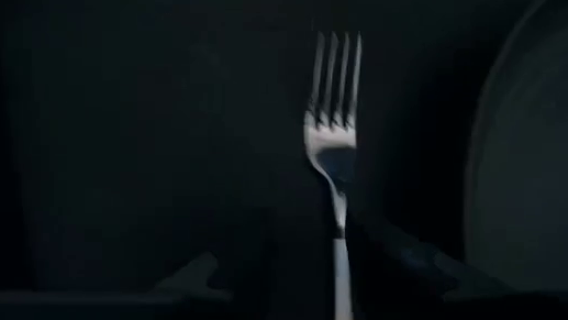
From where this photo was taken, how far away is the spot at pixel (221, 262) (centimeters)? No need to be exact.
7cm.
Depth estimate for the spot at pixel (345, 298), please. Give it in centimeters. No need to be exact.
14cm.
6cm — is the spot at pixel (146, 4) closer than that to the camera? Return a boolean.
False
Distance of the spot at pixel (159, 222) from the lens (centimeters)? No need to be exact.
13cm.
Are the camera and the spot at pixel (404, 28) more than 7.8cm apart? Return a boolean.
True
